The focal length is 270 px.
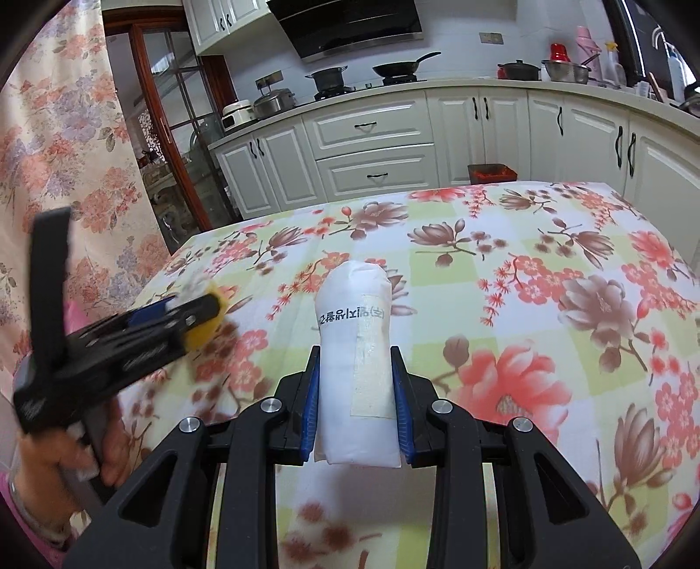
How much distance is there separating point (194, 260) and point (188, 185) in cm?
166.3

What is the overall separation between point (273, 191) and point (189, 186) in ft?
2.114

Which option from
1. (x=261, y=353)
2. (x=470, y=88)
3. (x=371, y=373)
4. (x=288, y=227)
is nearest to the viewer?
(x=371, y=373)

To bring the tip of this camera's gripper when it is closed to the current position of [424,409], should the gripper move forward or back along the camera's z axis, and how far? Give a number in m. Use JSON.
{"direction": "back", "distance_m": 0.054}

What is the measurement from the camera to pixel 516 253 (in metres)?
0.211

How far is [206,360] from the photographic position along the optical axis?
0.669 feet

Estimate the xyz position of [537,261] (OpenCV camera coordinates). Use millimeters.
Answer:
(163, -25, 195)

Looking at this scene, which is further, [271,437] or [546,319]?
[546,319]

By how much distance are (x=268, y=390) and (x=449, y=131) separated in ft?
5.034

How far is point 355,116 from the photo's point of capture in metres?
1.304

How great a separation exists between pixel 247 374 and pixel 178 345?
0.070 m

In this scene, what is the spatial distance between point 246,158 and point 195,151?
1.788 feet

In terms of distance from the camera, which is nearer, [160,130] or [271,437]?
[271,437]

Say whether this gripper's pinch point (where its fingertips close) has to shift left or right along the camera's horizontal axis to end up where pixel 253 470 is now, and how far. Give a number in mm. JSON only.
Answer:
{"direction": "left", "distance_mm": 24}

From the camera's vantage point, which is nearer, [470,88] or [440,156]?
[470,88]

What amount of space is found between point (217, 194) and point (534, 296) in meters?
2.268

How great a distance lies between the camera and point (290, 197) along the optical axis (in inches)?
69.86

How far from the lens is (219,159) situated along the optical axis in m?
1.658

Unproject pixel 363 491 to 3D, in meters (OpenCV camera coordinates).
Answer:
(0.006, 0.101, 0.108)

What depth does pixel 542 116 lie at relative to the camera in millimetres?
855

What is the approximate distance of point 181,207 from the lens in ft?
5.510

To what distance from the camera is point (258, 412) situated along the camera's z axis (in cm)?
7.1

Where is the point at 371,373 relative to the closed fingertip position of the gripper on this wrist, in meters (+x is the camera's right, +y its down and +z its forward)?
(0.006, -0.006, -0.034)

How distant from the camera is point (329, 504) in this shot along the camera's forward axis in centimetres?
10.5

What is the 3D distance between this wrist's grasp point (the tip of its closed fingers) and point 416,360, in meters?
0.051

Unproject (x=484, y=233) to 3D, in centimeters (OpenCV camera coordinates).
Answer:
(13.4, -5.7, 24.4)

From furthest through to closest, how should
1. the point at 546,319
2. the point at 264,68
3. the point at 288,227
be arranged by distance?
the point at 264,68 > the point at 288,227 > the point at 546,319
